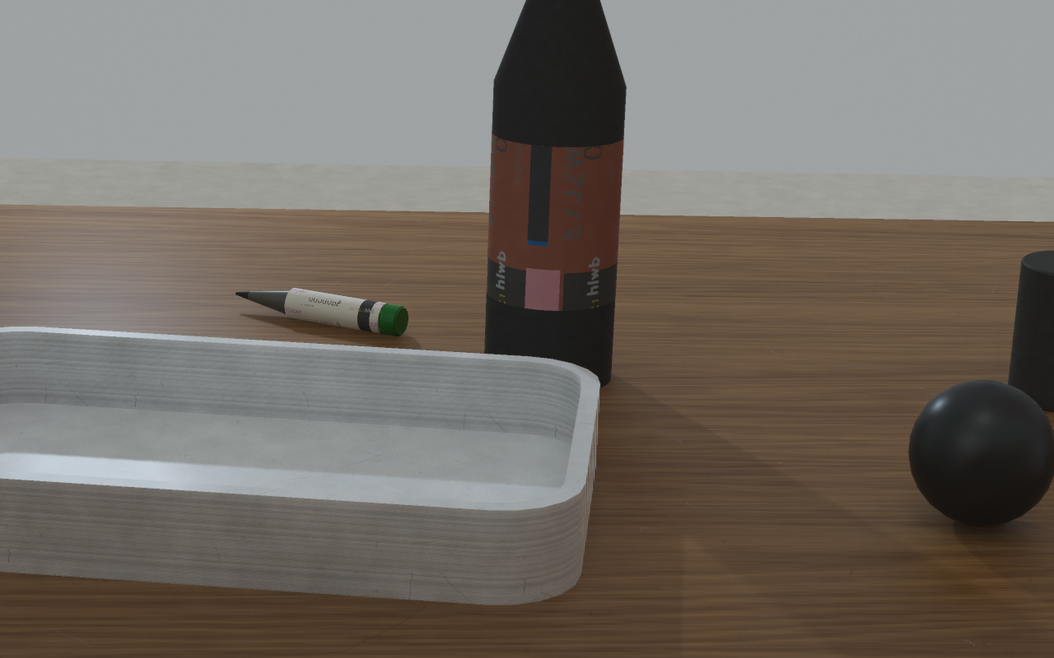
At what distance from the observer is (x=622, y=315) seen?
1.08 metres

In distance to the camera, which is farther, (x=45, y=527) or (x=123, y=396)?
(x=123, y=396)

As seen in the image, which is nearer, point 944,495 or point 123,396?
point 944,495

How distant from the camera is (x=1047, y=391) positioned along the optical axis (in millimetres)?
951

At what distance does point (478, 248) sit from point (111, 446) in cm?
38.7

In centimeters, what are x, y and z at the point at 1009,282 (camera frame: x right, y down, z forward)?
(27.2, -2.6, 117.4)

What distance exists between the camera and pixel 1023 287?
95.5 cm

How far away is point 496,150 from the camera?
0.93m

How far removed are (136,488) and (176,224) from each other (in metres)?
0.52

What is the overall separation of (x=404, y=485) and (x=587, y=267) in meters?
0.16

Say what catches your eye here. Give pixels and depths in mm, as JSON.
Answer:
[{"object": "marker", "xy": [334, 309], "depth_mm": 1032}]

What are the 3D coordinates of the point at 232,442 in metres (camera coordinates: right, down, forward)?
(-0.122, 0.047, 0.863)

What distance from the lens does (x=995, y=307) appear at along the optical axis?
112.3 cm

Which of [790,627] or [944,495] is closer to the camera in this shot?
[790,627]

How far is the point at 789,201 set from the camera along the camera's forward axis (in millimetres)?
5347

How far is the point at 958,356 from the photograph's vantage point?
3.385 ft

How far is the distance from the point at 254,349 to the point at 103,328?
0.536 feet

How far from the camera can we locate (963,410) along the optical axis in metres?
0.79
